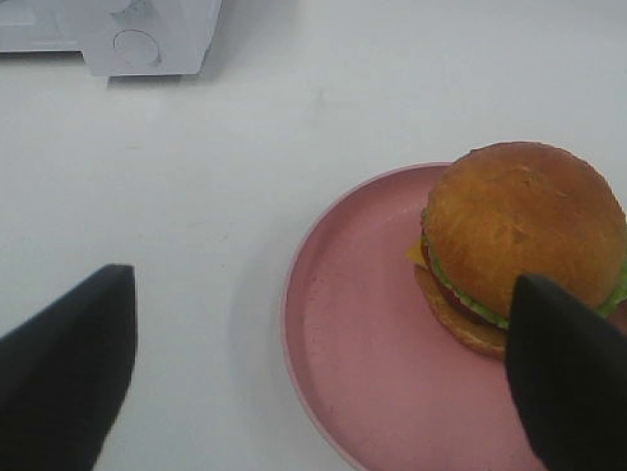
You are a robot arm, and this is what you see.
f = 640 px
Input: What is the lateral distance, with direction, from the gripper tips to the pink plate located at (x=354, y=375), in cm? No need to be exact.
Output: 2 to the right
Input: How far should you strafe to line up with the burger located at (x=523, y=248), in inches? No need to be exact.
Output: 4 to the right
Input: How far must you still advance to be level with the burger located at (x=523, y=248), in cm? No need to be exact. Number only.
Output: 16
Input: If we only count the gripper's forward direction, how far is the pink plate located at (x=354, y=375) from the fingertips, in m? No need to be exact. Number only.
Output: 0.18
